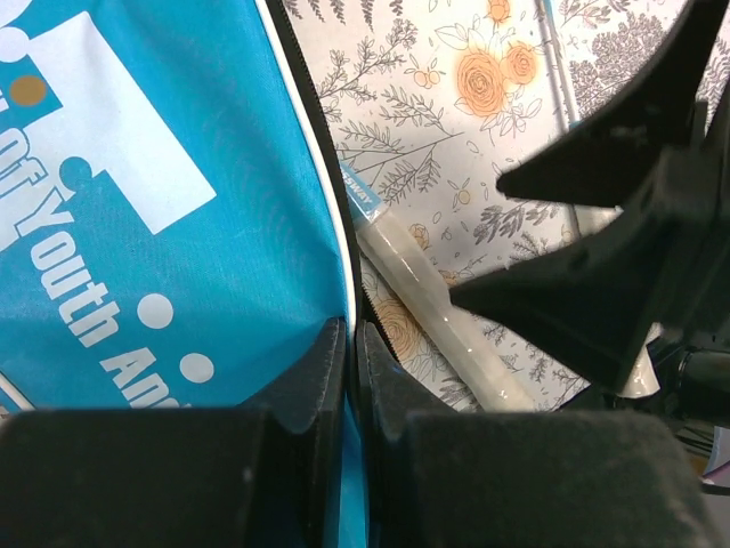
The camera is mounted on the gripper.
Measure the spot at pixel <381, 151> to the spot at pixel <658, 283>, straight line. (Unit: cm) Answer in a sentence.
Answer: The direct distance between the spot at pixel <381, 151> and the spot at pixel <658, 283> works out to 16.3cm.
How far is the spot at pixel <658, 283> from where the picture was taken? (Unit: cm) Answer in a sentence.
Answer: Along the camera's viewing axis, the spot at pixel <658, 283> is 13.8cm out.
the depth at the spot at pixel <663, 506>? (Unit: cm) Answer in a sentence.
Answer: The depth of the spot at pixel <663, 506> is 2.9cm.
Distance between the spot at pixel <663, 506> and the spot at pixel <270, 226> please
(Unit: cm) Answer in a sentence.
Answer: Taking depth into account, the spot at pixel <663, 506> and the spot at pixel <270, 226> are 13.1cm apart.
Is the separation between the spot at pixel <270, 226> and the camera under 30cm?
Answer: yes
